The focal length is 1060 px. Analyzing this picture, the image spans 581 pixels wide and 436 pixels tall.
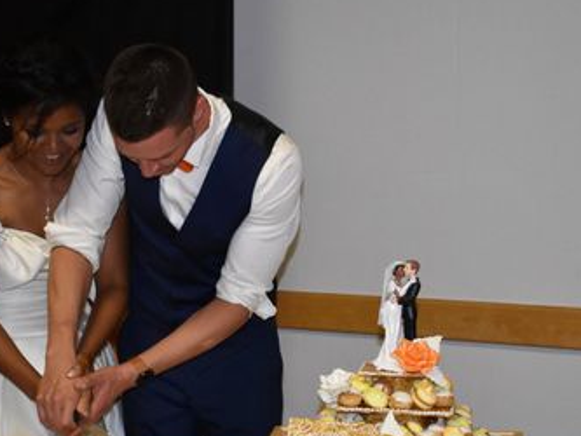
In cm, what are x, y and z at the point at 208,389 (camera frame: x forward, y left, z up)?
(261, 20, -42)

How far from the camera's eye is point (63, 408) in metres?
2.24

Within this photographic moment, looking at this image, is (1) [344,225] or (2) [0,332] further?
(1) [344,225]

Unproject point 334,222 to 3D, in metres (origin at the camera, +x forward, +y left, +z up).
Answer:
(3.80, -0.16, -0.02)

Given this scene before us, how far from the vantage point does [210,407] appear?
2.63 meters

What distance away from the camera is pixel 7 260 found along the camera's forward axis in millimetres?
2727

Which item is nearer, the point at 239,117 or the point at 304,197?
the point at 239,117

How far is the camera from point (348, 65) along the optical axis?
371 cm

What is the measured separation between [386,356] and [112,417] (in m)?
1.07

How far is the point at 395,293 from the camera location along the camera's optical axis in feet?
6.65

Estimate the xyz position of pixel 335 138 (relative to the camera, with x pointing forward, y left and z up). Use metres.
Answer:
(3.75, -0.16, 0.28)

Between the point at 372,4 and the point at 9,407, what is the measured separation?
1823mm

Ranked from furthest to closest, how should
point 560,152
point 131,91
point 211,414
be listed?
point 560,152
point 211,414
point 131,91

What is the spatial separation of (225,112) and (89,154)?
349 mm

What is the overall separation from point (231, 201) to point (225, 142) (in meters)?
0.14

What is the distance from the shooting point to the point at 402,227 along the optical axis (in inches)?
145

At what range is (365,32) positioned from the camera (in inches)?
144

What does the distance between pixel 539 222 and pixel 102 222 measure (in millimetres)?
1559

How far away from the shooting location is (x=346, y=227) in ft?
12.4

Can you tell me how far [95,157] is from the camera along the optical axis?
255cm

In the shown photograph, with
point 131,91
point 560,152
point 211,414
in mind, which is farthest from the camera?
point 560,152

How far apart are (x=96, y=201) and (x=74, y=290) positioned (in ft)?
0.73
